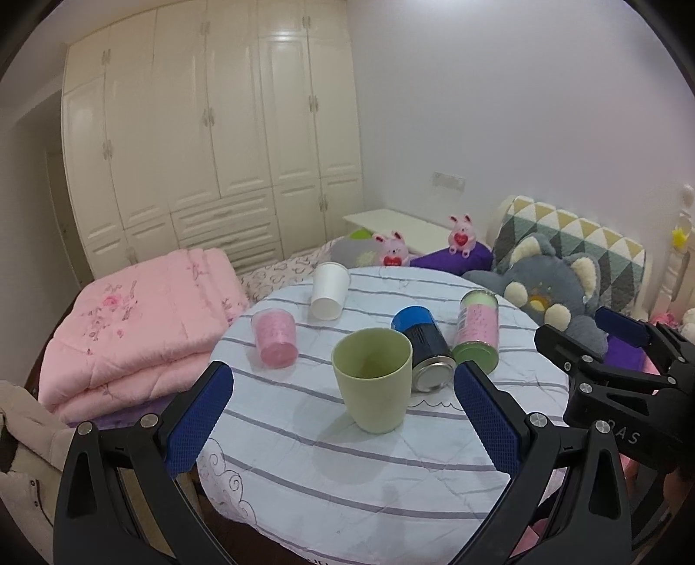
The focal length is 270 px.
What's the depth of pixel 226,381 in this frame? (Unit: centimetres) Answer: 10.1
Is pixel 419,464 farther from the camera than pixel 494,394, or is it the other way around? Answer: pixel 419,464
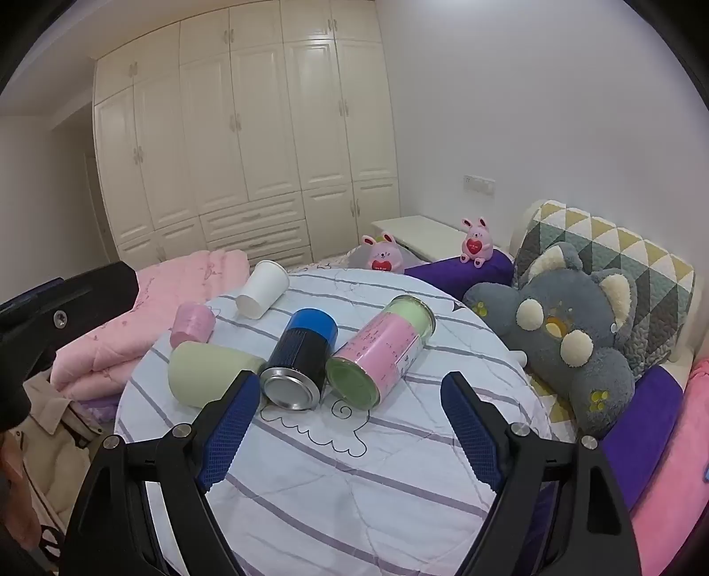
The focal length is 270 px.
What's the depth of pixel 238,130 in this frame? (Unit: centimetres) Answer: 152.1
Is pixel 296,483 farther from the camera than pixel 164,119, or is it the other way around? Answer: pixel 164,119
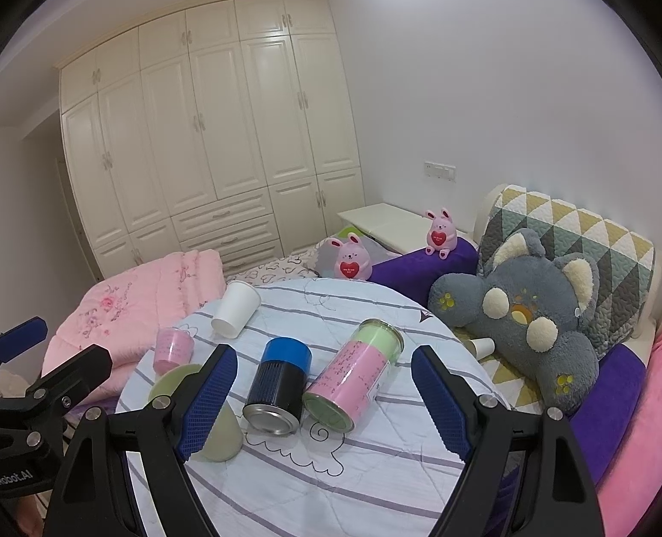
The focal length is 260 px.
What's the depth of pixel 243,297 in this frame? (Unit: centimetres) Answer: 43.9
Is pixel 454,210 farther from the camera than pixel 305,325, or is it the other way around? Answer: pixel 454,210
